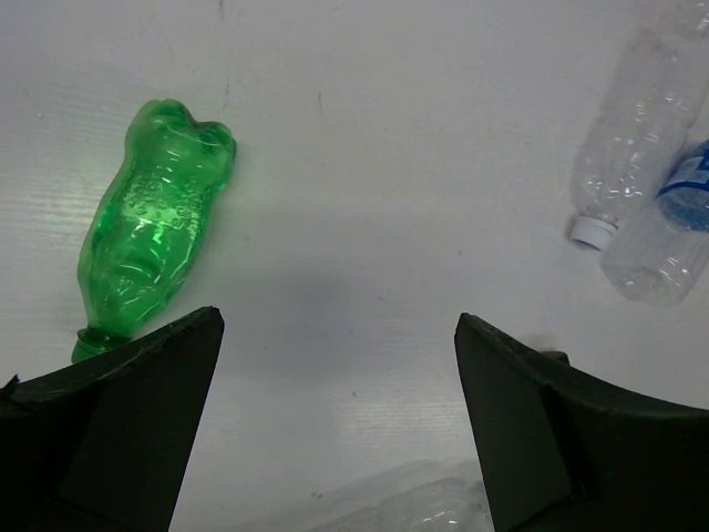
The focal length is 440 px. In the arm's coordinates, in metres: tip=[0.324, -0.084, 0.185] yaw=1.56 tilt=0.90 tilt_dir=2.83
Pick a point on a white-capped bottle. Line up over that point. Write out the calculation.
White-capped bottle: at (656, 96)
Spot straight below the gripper: (264, 284)
Gap right in the image: about 0.364 m
Gap up in the image: about 0.173 m
Image right, in the arm's axes = (cos(yaw), sin(yaw)) = (cos(1.56), sin(1.56)) = (0.011, 1.000)
Image up, in the arm's axes = (-sin(yaw), cos(yaw)) = (-1.000, 0.011)
Move = gap right * image right + gap up * image up = 0.364 * (0.011, 1.000) + 0.173 * (-1.000, 0.011) = (-0.169, 0.366) m
New position = tip + move = (0.324, -0.084) + (-0.169, 0.366) = (0.155, 0.282) m
Distance to move = sqrt((-0.169)^2 + 0.366^2) = 0.403 m
Already lined up (within 0.02 m)? 0.403 >= 0.02, so no
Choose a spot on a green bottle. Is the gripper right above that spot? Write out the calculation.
Green bottle: at (144, 241)
Spot straight below the gripper: (264, 284)
Gap right in the image: about -0.071 m
Gap up in the image: about 0.029 m
Image right, in the arm's axes = (cos(yaw), sin(yaw)) = (cos(1.56), sin(1.56)) = (0.011, 1.000)
Image up, in the arm's axes = (-sin(yaw), cos(yaw)) = (-1.000, 0.011)
Move = gap right * image right + gap up * image up = -0.071 * (0.011, 1.000) + 0.029 * (-1.000, 0.011) = (-0.030, -0.071) m
New position = tip + move = (0.324, -0.084) + (-0.030, -0.071) = (0.294, -0.155) m
Distance to move = sqrt((-0.030)^2 + (-0.071)^2) = 0.077 m
Lined up (within 0.02 m)? 0.077 >= 0.02, so no
